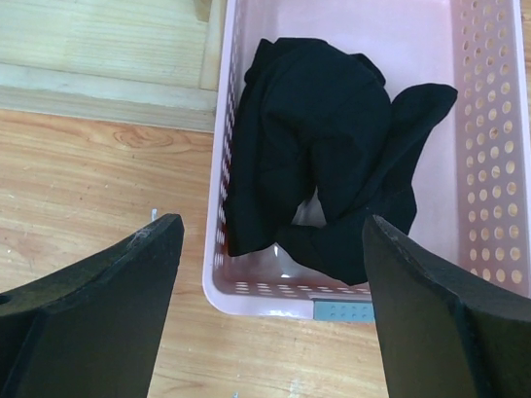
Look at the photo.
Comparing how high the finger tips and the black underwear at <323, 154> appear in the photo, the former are lower.
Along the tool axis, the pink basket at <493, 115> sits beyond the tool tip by 15.6 cm.
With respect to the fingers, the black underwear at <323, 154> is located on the right.
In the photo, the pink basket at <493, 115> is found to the right of the gripper.
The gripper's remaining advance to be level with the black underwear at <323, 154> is 10.3 cm.
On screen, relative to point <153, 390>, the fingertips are higher.
